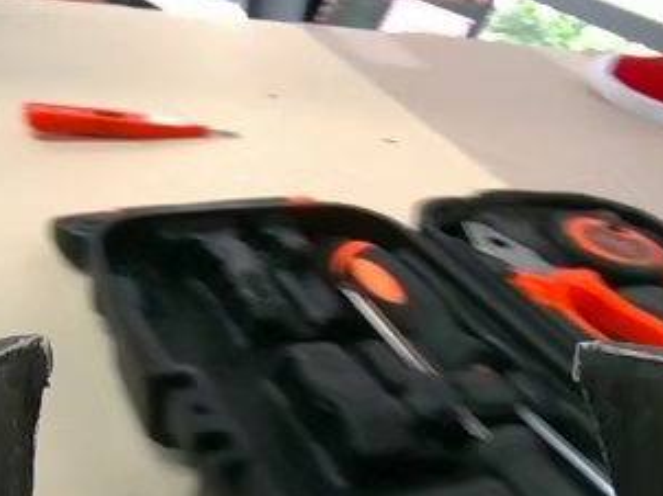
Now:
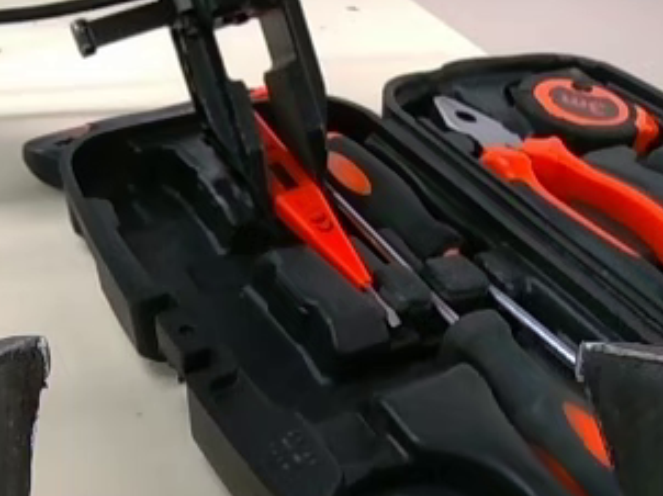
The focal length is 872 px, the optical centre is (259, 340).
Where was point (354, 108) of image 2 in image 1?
[388, 222]
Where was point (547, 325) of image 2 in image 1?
[581, 450]
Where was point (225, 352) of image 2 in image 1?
[239, 437]
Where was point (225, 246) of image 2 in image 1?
[247, 339]
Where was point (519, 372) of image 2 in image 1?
[550, 491]
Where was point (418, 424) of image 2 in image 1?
out of view
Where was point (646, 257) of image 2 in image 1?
out of view
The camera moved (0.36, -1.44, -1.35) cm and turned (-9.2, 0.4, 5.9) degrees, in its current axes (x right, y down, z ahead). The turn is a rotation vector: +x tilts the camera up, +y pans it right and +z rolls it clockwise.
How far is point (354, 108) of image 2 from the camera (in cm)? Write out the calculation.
Match in image 1: (388, 222)
Lens distortion: small
Corrected for the turn = (388, 222) rotated by (9.2, -0.4, -5.9) degrees = (366, 62)
Shift in y = 62 - 108 = -46 px
Pixels from centre = 62 - 340 = -278 px
Depth = (focal length * move down - pixels from centre * move ahead) / shift = (872 * (-1.44) - (-278) * (-1.35)) / (-46) = (-1255.68 - 375.3) / (-46) = -1630.98 / (-46) = 35.5 cm
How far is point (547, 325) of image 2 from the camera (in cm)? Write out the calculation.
Match in image 1: (581, 450)
Lens distortion: small
Corrected for the turn = (581, 450) rotated by (9.2, -0.4, -5.9) degrees = (575, 276)
Shift in y = 276 - 325 = -49 px
Pixels from centre = 276 - 340 = -64 px
Depth = (focal length * move down - pixels from centre * move ahead) / shift = (872 * (-1.44) - (-64) * (-1.35)) / (-49) = (-1255.68 - 86.4) / (-49) = -1342.08 / (-49) = 27.4 cm
